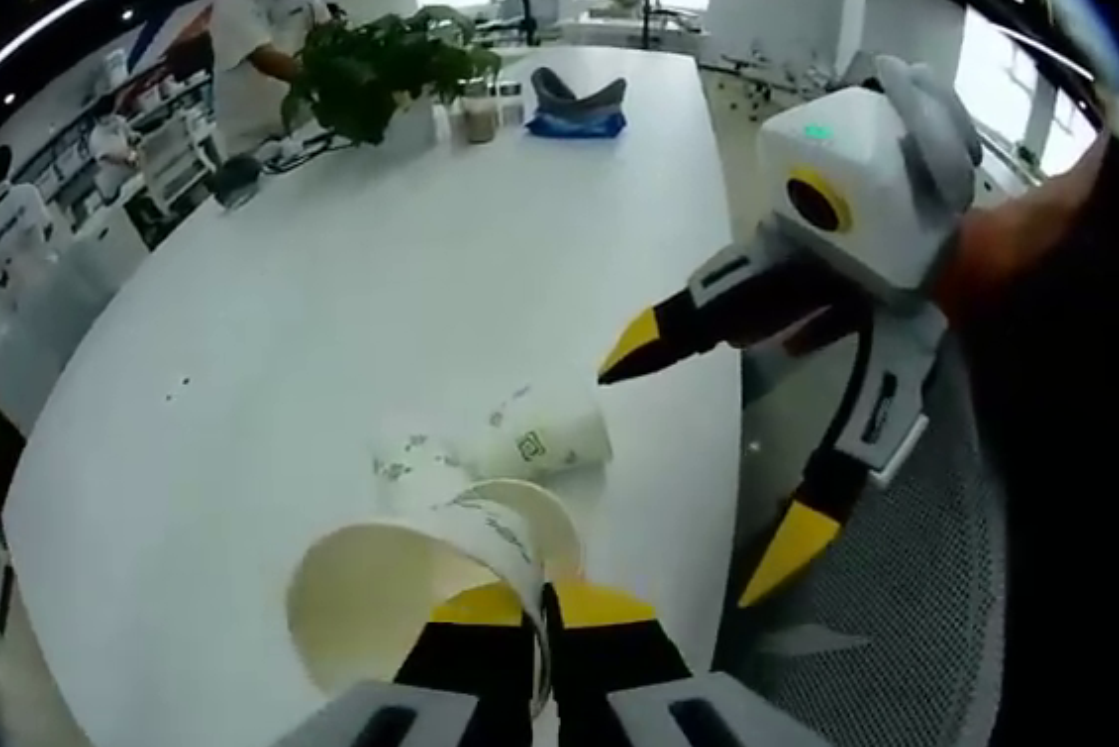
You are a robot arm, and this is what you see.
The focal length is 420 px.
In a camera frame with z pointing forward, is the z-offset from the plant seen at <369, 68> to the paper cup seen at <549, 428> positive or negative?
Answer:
negative
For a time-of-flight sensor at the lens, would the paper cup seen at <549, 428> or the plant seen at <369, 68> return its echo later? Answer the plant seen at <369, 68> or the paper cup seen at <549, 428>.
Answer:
the plant
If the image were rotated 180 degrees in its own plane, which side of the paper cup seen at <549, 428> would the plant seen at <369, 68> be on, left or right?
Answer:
right
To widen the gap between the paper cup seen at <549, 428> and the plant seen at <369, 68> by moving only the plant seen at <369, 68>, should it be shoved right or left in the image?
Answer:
left
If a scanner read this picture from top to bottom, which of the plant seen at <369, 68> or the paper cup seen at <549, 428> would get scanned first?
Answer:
the plant
